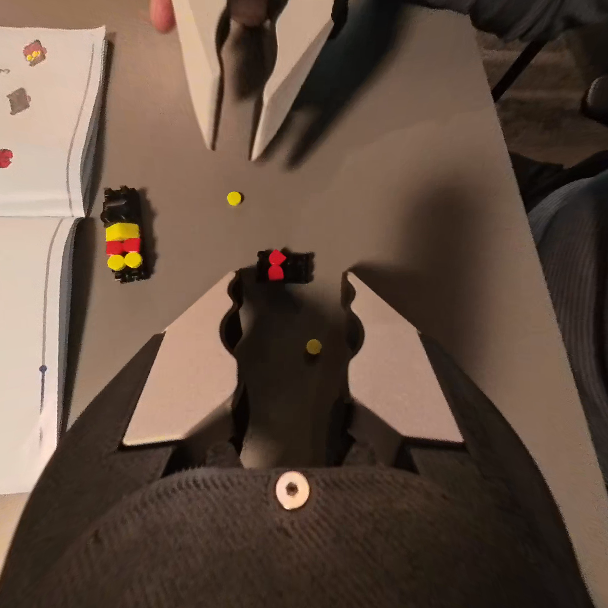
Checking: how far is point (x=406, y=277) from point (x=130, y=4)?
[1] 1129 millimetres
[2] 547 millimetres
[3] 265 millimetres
3
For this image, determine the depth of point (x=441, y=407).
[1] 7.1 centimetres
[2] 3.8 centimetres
1
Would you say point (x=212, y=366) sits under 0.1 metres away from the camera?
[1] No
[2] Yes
2
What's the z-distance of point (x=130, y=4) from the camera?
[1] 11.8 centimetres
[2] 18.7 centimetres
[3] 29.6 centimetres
2
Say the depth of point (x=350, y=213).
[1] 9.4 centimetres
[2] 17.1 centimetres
2
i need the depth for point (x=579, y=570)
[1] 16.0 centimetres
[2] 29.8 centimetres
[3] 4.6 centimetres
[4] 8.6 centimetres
3
